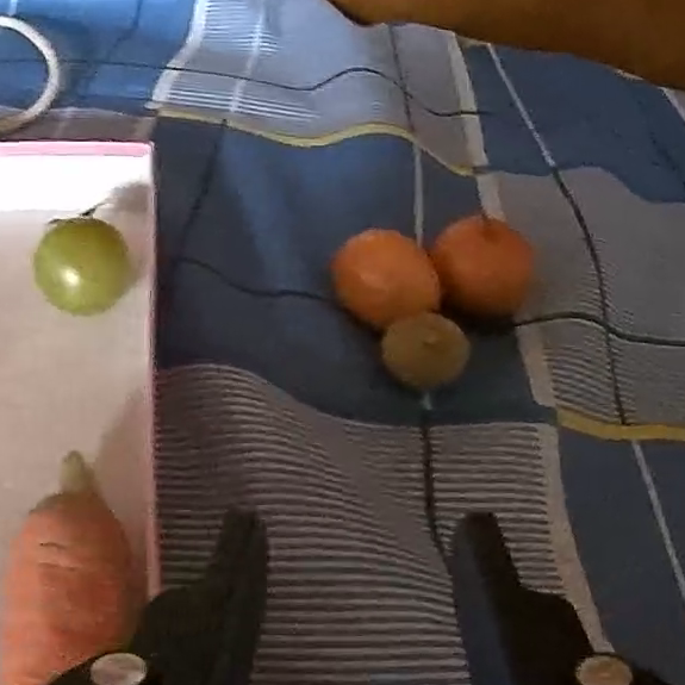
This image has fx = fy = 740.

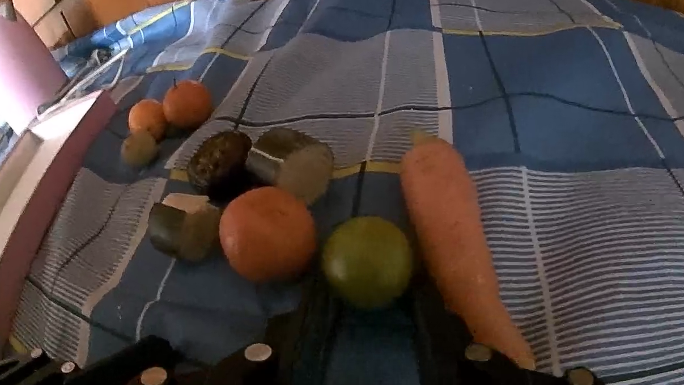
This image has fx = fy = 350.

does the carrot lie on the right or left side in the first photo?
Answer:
Left
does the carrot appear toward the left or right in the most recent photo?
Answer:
Right
